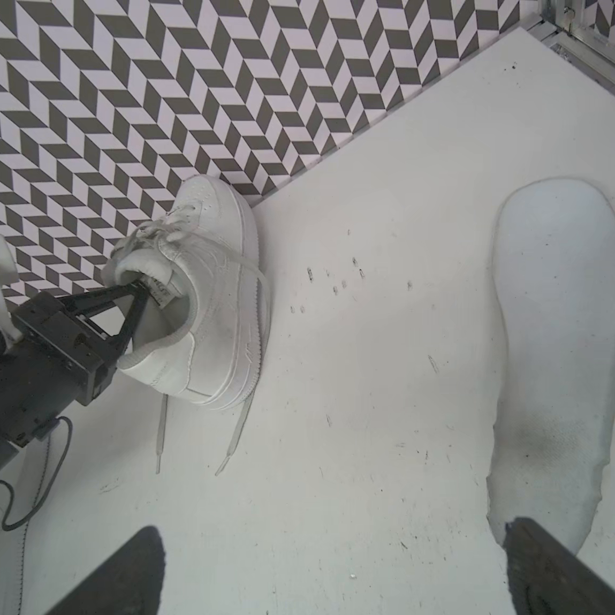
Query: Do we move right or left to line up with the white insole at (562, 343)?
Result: right
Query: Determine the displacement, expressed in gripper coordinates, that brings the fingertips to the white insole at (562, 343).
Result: right: 16.8 centimetres; down: 2.7 centimetres; forward: 15.6 centimetres
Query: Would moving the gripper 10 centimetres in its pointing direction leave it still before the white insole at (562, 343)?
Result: yes
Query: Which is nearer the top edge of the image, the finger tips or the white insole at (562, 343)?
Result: the white insole at (562, 343)
